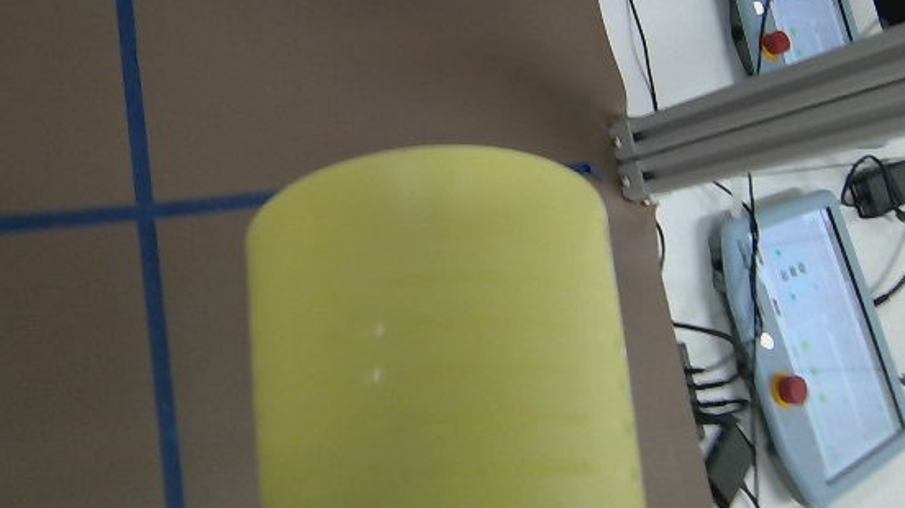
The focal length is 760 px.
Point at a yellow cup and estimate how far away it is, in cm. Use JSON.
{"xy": [440, 367], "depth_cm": 11.2}
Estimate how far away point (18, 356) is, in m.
0.378
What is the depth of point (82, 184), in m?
0.414
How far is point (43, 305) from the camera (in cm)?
39.0
